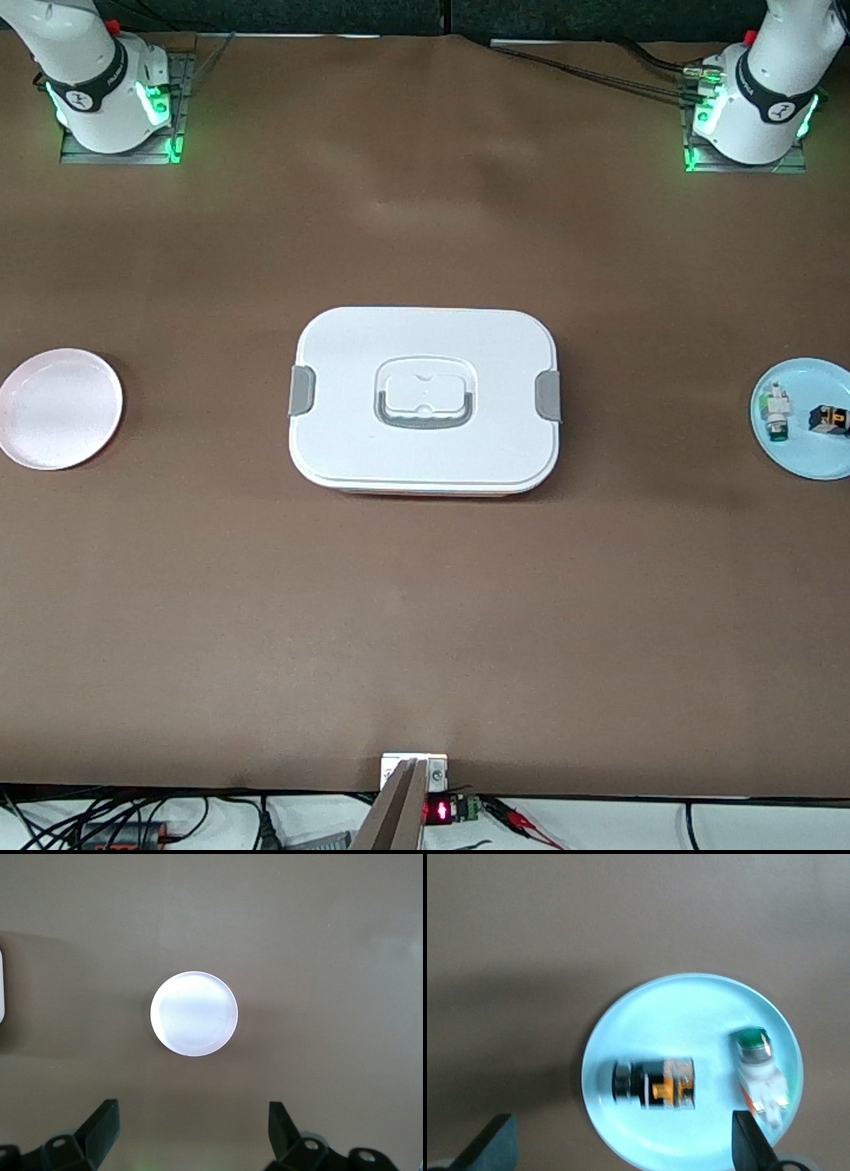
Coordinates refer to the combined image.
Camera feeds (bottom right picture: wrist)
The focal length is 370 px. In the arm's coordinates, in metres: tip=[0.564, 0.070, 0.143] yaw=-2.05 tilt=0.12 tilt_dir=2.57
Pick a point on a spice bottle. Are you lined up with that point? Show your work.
Spice bottle: pixel (654, 1083)
Going straight down, the gripper lands at: (639, 1018)
Gap right in the image ≈ 0.012 m
Gap up in the image ≈ -0.045 m
Image right, in the arm's axes = (cos(yaw), sin(yaw)) = (cos(-2.05), sin(-2.05)) = (-0.461, -0.887)
Image up, in the arm's axes = (-sin(yaw), cos(yaw)) = (0.887, -0.461)
Move = gap right * image right + gap up * image up = 0.012 * (-0.461, -0.887) + (-0.045) * (0.887, -0.461) = (-0.045, 0.010) m
New position = tip + move = (0.564, 0.070) + (-0.045, 0.010) = (0.519, 0.080) m
Length of the move = sqrt((-0.045)^2 + 0.010^2) = 0.046 m
Lined up (within 0.02 m)? 0.046 >= 0.02, so no
